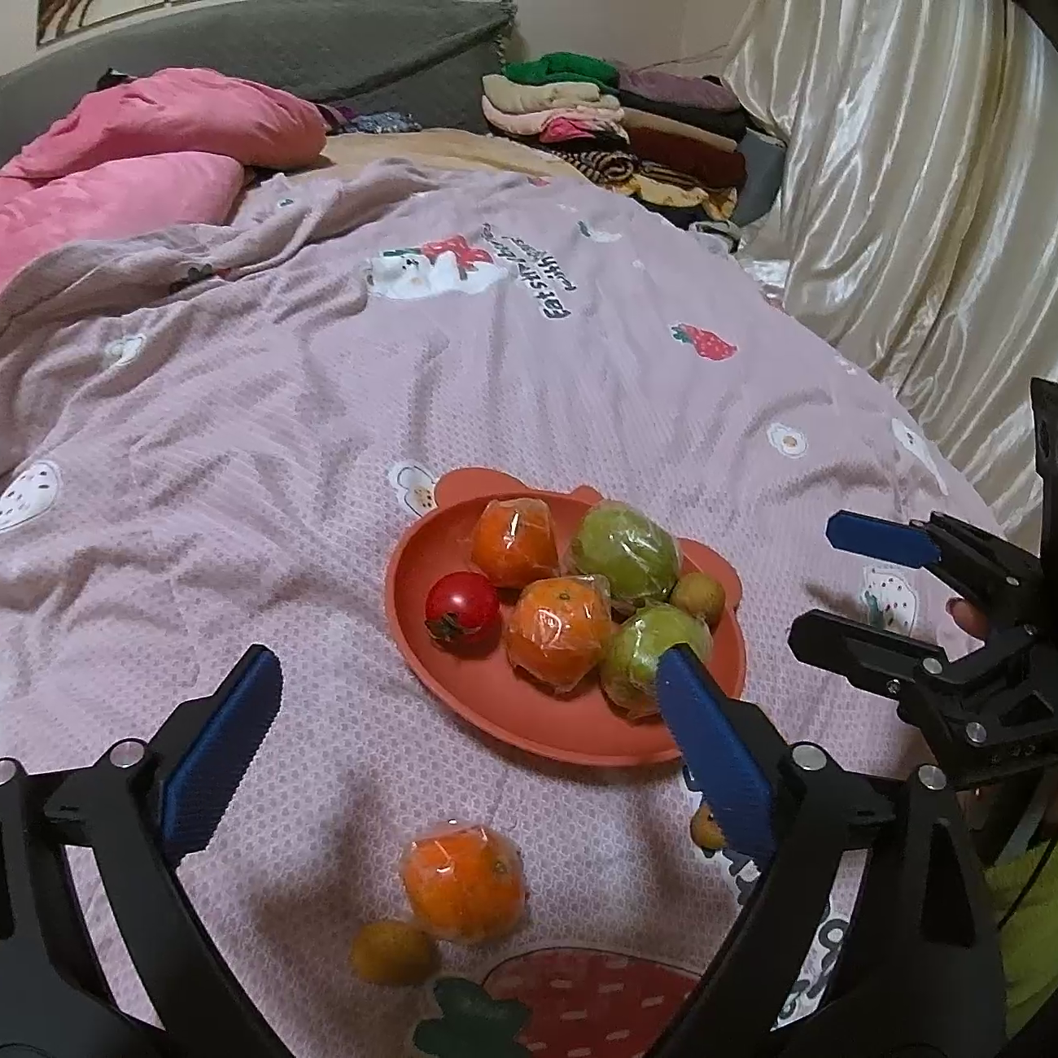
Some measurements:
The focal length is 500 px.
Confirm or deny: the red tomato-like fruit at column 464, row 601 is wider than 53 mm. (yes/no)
no
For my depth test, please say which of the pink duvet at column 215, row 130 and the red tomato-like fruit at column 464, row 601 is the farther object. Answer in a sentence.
The pink duvet is the more distant one.
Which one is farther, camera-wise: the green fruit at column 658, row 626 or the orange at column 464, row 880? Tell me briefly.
the green fruit
